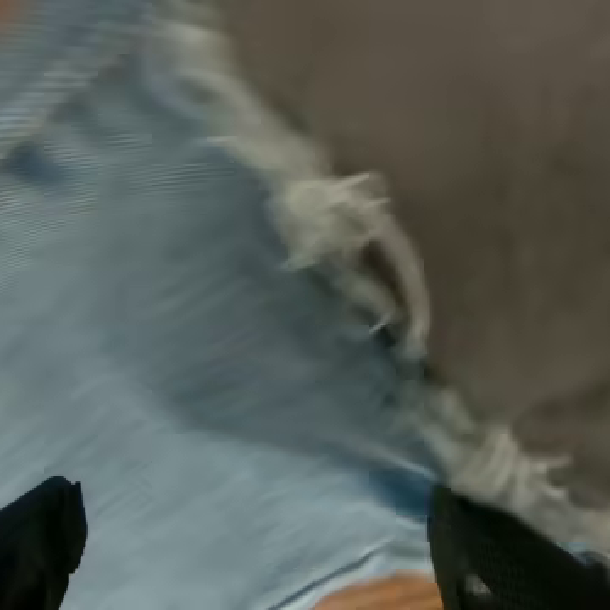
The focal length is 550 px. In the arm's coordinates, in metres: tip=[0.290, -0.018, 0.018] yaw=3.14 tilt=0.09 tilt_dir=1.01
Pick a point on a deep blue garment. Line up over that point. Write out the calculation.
Deep blue garment: pixel (41, 319)
Going straight down, the gripper lands at: (260, 420)
Error right in the picture ≈ -0.042 m
Error up in the picture ≈ 0.022 m
Picture right, in the arm's axes = (cos(yaw), sin(yaw)) = (cos(3.14), sin(3.14)) = (-1.000, 0.002)
Picture up, in the arm's axes = (-sin(yaw), cos(yaw)) = (-0.002, -1.000)
Move = error right * picture right + error up * picture up = -0.042 * (-1.000, 0.002) + 0.022 * (-0.002, -1.000) = (0.042, -0.022) m
Target = tip + move = (0.290, -0.018) + (0.042, -0.022) = (0.332, -0.040) m
Distance to move = sqrt(0.042^2 + (-0.022)^2) = 0.047 m
Already lined up (within 0.02 m)? 0.047 >= 0.02, so no
